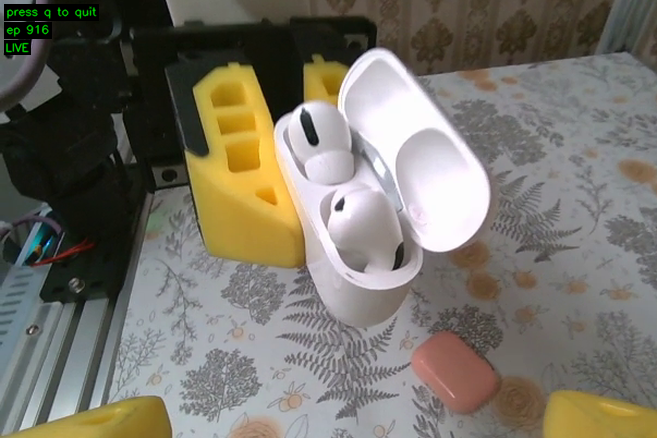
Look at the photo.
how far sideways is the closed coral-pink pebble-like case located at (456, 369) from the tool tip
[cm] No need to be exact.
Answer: 8 cm to the right
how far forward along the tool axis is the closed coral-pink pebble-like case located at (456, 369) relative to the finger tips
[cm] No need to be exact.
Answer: 17 cm
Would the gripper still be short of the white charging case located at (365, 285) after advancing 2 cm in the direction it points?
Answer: No
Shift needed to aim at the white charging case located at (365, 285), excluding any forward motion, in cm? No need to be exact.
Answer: 0 cm to the right; 3 cm up
